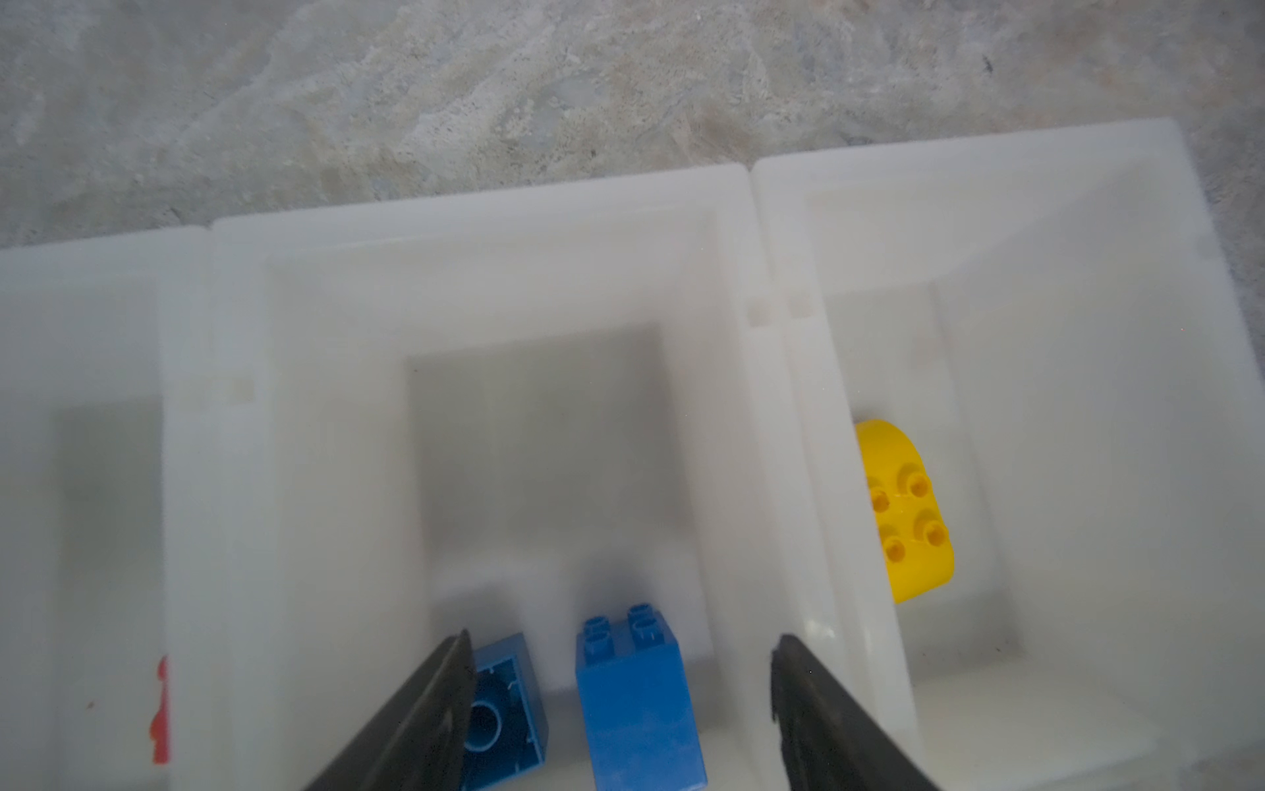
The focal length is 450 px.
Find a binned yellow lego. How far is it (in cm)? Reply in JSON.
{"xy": [902, 496], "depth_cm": 15.8}
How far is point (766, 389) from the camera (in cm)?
9.9
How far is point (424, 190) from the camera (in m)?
0.183
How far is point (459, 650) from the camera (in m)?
0.087
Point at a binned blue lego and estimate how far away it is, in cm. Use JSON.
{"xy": [630, 668], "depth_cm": 13.0}
